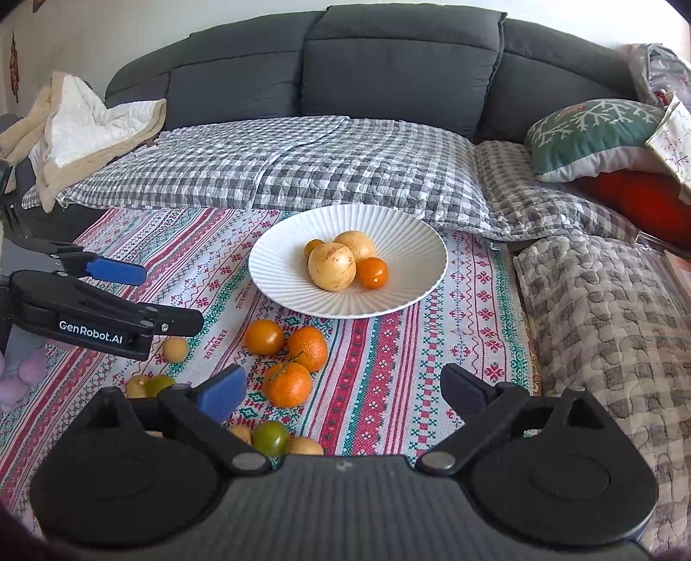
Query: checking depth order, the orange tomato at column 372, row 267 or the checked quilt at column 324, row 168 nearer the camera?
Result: the orange tomato
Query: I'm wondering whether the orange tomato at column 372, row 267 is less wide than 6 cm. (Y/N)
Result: Y
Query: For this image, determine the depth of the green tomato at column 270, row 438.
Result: about 20.5 cm
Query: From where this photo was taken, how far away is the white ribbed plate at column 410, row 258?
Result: about 35.3 cm
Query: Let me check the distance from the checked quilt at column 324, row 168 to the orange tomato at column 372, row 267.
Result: about 24.6 cm
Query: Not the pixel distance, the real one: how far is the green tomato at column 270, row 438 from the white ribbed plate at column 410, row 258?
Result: about 24.0 cm
